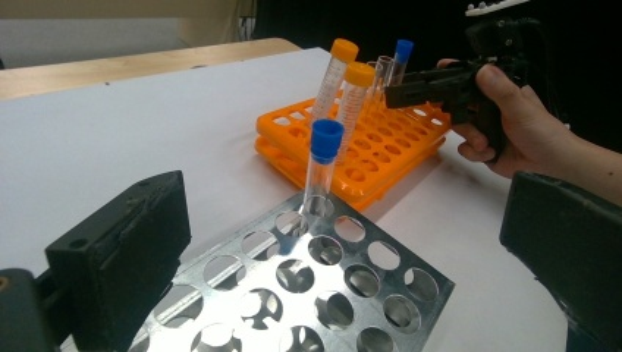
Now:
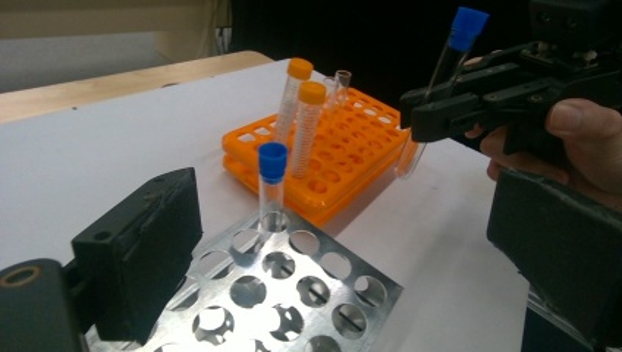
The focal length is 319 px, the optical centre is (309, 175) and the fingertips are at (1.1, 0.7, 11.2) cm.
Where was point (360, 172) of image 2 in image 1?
[397, 162]
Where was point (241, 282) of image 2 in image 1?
[285, 266]
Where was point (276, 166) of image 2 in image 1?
[330, 144]
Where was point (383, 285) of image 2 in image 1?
[434, 279]
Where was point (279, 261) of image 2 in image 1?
[325, 246]
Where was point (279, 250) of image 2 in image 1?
[324, 234]
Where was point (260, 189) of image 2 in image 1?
[308, 169]
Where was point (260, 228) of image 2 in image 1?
[303, 211]
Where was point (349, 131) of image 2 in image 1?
[385, 121]
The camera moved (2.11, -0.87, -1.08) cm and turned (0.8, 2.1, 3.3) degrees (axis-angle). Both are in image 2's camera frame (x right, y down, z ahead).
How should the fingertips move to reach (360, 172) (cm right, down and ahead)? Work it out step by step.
Same point in image 1: (397, 162)
Lens distortion: small
Corrected for the turn = (397, 162) rotated by (-0.8, -2.1, -3.3) degrees = (384, 162)
Parallax in x = 384 - 360 = 24 px
Pixels from centre = 384 - 309 = 75 px
Depth = (focal length * move right - pixels from centre * move ahead) / parallax = (319 * 2.11 - 75 * (-1.08)) / 24 = (673.09 - (-81)) / 24 = 754.09 / 24 = 31.4 cm
Right of the camera = (x - centre x) * depth / focal length = (360 - 309) * 31.4 / 319 = 5.0 cm
Down from the camera = (y - centre y) * depth / focal length = (172 - 175) * 31.4 / 319 = -0.3 cm
Offset = (right, down, depth) - fingertips = (5.0, -0.3, 31.4) - (1.1, 0.7, 11.2) = (3.9, -1.0, 20.2) cm
If I closed now, would that point be between the fingertips? no
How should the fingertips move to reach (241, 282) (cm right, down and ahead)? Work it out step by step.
Same point in image 1: (285, 266)
Lens distortion: small
Corrected for the turn = (285, 266) rotated by (-0.8, -2.1, -3.3) degrees = (279, 273)
Parallax in x = 279 - 241 = 38 px
Pixels from centre = 279 - 309 = -30 px
Depth = (focal length * move right - pixels from centre * move ahead) / parallax = (319 * 2.11 - (-30) * (-1.08)) / 38 = (673.09 - 32.4) / 38 = 640.69 / 38 = 16.9 cm
Right of the camera = (x - centre x) * depth / focal length = (241 - 309) * 16.9 / 319 = -3.6 cm
Down from the camera = (y - centre y) * depth / focal length = (282 - 175) * 16.9 / 319 = 5.7 cm
Offset = (right, down, depth) - fingertips = (-3.6, 5.7, 16.9) - (1.1, 0.7, 11.2) = (-4.7, 5.0, 5.7) cm
If I closed now, would that point be between the fingertips? no
